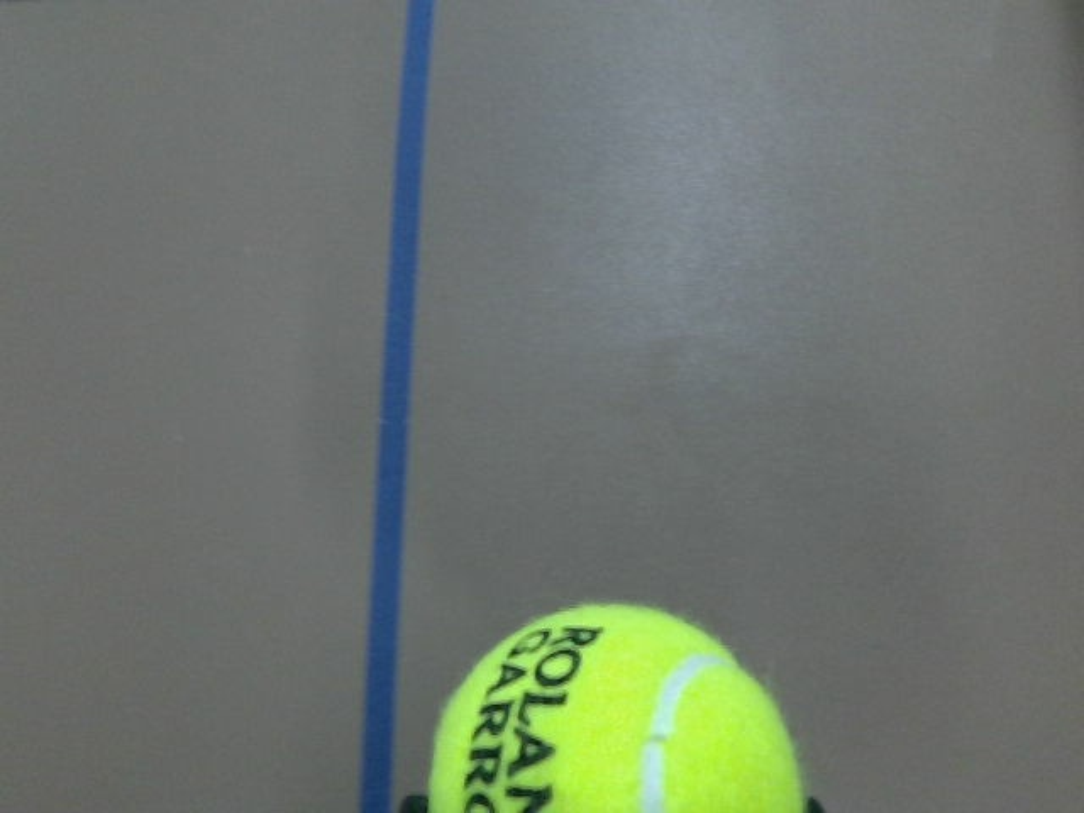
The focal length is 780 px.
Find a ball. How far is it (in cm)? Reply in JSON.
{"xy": [607, 707], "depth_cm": 12.5}
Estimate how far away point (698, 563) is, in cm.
31.5
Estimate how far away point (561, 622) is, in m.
0.148
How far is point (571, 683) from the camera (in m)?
0.130
